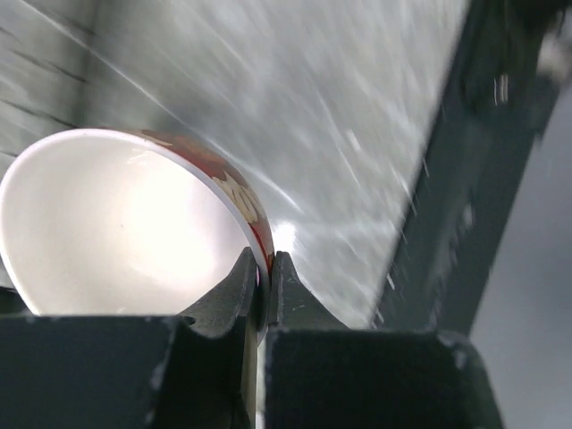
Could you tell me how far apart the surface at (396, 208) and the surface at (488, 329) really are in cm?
19
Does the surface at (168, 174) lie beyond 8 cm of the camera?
yep
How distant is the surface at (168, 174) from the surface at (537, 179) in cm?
40
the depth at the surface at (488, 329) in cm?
40
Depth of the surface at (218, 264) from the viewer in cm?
17
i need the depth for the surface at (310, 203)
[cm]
33
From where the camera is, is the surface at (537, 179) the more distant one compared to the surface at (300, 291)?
yep
